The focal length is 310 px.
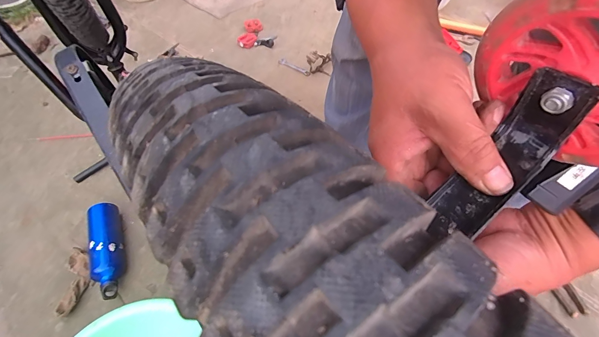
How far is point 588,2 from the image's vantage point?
14.1 centimetres

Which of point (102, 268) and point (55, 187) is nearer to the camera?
point (102, 268)

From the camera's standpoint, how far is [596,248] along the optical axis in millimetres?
230

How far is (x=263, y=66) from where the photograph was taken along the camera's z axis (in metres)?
1.219

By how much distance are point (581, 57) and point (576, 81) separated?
13 mm

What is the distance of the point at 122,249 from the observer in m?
0.746

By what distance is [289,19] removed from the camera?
4.561ft

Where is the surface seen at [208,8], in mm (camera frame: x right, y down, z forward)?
(-456, -804, 1546)

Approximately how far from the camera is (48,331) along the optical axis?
2.187ft

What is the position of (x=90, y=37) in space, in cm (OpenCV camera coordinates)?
(-39.0, -24.4, 57.4)

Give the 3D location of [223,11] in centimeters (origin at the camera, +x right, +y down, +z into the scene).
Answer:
(-37.4, -77.4, 151.6)

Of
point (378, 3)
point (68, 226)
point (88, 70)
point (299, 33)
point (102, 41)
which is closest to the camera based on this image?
point (378, 3)

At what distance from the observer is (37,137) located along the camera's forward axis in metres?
1.073

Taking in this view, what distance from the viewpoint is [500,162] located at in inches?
6.97

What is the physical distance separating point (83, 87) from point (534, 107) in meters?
0.372

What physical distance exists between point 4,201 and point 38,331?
451mm

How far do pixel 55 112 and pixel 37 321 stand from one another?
0.799 meters

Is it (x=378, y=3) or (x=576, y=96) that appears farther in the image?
(x=378, y=3)

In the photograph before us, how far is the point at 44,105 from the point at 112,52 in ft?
2.304

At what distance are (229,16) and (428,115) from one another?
5.013ft

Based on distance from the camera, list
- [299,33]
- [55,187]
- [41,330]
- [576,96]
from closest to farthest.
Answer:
[576,96]
[41,330]
[55,187]
[299,33]

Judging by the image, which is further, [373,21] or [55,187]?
[55,187]

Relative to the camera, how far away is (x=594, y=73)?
0.508 ft
